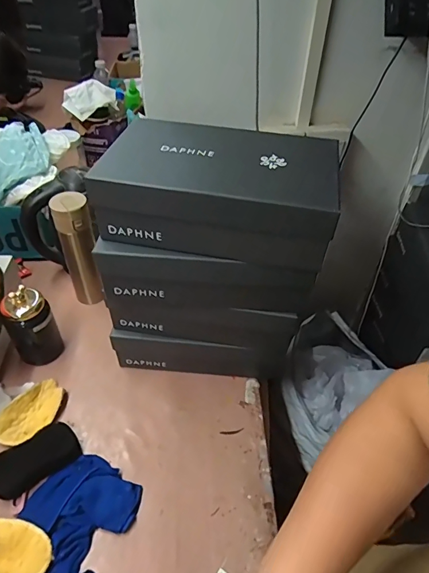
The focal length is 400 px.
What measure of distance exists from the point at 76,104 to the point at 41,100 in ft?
2.263

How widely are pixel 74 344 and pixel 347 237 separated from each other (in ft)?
2.358

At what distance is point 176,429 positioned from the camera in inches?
25.76

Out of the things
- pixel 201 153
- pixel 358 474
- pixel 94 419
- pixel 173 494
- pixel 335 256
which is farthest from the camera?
pixel 335 256

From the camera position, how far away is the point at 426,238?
2.463 ft

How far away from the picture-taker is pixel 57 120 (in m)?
1.477

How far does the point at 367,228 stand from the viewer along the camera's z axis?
39.20 inches

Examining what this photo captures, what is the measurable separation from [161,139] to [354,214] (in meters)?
0.612

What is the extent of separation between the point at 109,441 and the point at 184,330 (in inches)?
8.40

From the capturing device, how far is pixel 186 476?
607 millimetres

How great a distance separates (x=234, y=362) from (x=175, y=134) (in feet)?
1.259

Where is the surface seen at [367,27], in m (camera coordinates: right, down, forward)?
(0.249, -0.419, 0.641)

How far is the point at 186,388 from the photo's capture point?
704 mm

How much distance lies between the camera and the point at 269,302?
568mm

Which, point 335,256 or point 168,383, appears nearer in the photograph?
point 168,383

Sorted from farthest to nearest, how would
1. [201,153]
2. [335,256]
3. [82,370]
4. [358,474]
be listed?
[335,256] → [82,370] → [201,153] → [358,474]

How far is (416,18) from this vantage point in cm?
55.8

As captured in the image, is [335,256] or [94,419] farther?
[335,256]

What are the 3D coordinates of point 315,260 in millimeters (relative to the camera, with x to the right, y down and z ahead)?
(123, -31, 482)

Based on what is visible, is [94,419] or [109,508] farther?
[94,419]

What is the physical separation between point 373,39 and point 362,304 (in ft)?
2.365

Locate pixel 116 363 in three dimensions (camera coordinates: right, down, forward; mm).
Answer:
(-180, 141, 727)

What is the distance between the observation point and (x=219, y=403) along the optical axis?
68.9 cm
